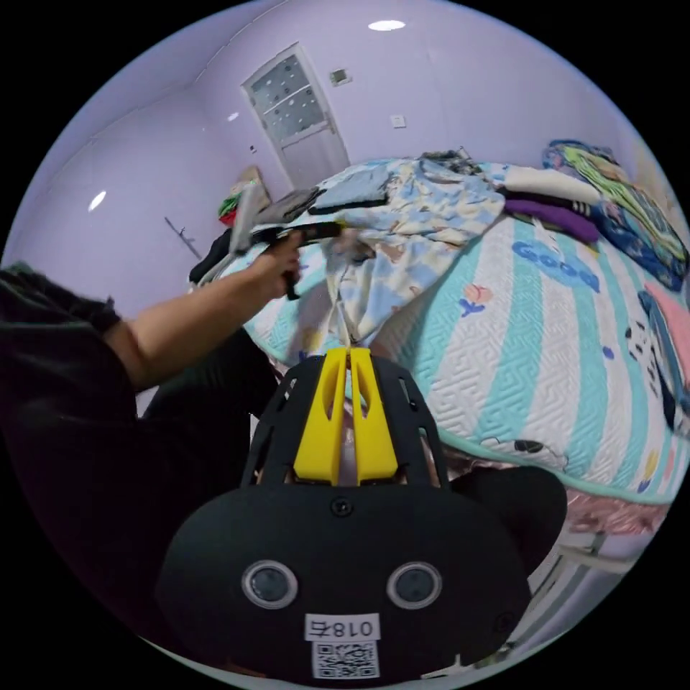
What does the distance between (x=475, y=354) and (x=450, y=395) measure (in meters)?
0.063

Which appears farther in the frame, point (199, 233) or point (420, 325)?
point (199, 233)

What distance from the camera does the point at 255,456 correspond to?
0.063m

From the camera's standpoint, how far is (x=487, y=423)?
7.95 inches

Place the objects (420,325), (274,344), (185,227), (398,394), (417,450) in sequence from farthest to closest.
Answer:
(185,227)
(274,344)
(420,325)
(398,394)
(417,450)

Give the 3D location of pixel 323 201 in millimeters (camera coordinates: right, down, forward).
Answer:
(-80, -610, 686)

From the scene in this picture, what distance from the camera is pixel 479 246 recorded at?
343 mm

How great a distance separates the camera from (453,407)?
9.04 inches

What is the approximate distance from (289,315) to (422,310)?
0.847 feet

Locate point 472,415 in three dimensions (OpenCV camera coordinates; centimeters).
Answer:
(15.9, 7.6, 21.4)

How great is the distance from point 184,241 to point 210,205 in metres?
0.531

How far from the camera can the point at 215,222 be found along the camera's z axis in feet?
6.181

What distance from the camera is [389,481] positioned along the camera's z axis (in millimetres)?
58

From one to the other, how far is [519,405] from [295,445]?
0.260 m

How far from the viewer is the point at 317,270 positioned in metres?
0.446

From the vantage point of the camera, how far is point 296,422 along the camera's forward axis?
75 mm

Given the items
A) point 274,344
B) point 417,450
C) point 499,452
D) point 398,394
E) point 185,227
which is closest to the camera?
point 417,450

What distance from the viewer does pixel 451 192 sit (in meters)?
0.425

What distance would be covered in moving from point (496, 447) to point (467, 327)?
16.4cm

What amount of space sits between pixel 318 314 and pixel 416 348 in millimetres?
191

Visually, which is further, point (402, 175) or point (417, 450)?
point (402, 175)

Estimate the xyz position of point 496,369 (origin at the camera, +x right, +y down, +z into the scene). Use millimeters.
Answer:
(192, 21, 213)

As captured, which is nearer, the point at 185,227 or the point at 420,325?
the point at 420,325
